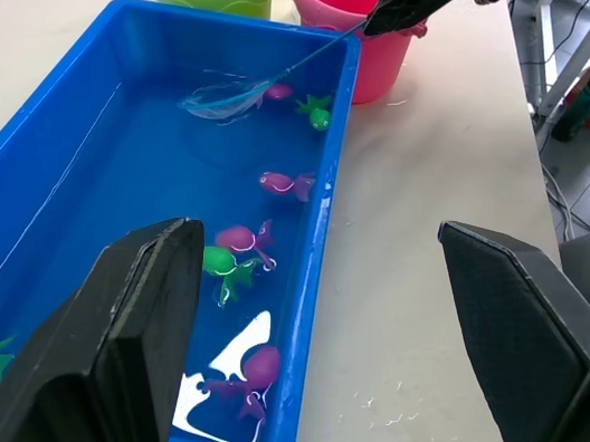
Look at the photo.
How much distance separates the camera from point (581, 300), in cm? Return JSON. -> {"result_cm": 6}
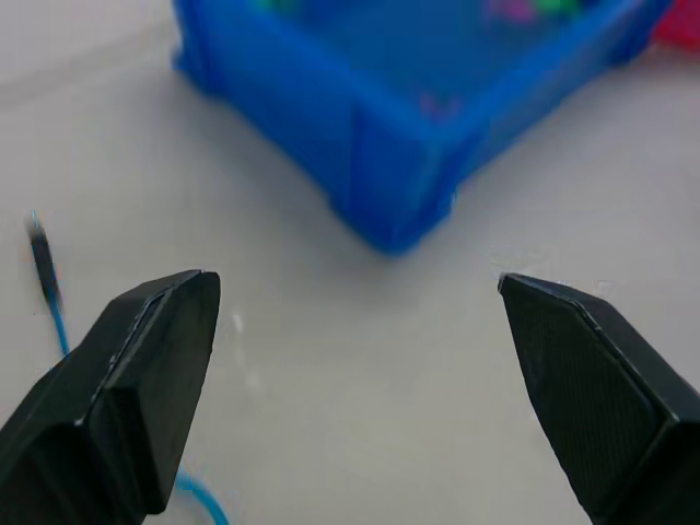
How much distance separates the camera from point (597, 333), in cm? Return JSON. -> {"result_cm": 7}
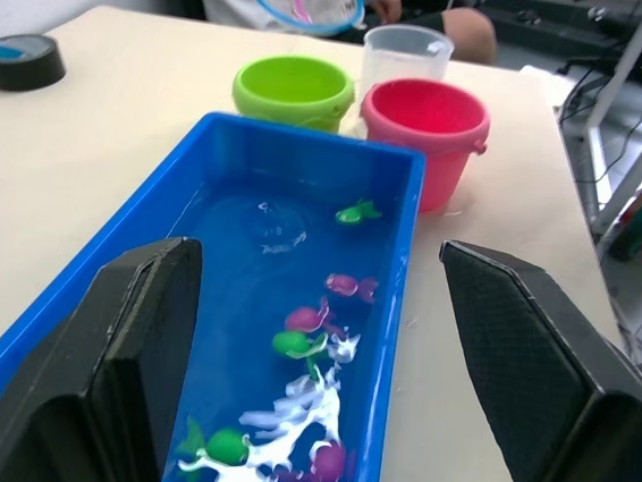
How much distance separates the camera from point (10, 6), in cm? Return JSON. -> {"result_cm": 70}
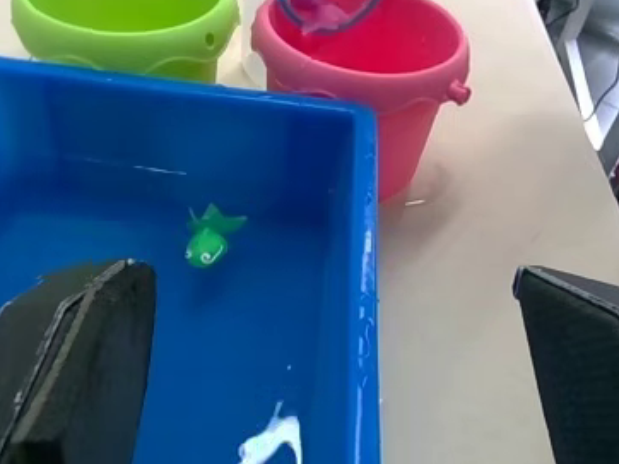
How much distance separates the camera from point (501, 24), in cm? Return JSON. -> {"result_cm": 57}
